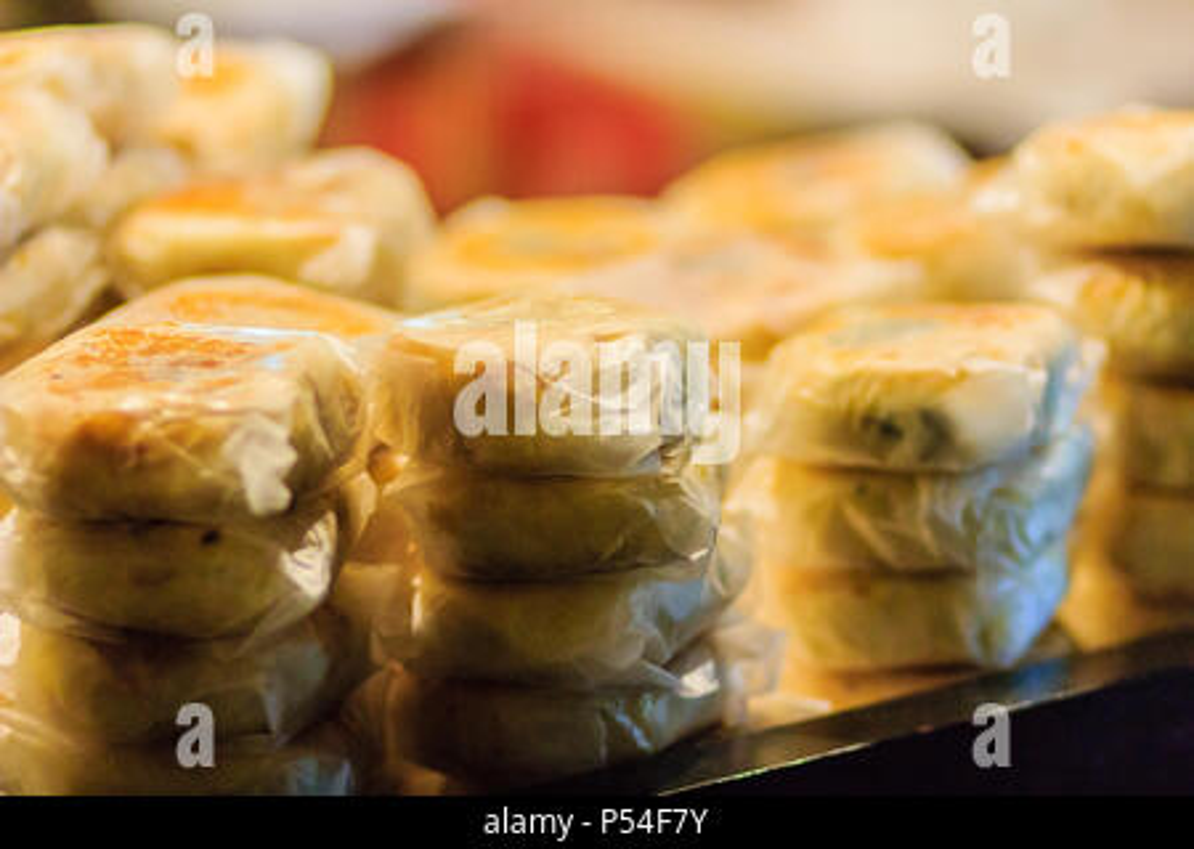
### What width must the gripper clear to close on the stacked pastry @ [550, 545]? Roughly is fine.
9cm

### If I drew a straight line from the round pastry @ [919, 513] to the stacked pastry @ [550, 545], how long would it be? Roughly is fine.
11cm

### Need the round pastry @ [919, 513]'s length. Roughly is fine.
9cm

